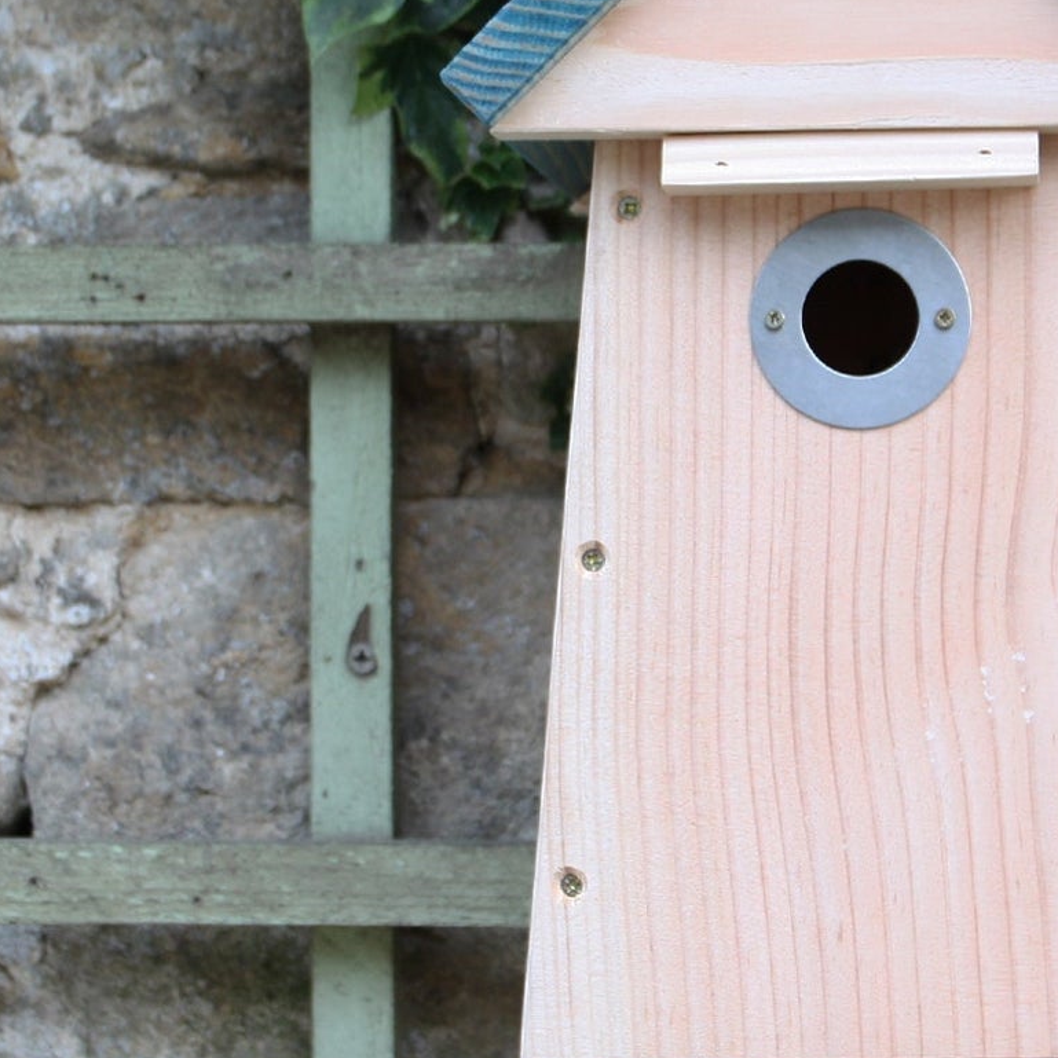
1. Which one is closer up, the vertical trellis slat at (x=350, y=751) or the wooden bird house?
the wooden bird house
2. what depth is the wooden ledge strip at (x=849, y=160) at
87.6 cm
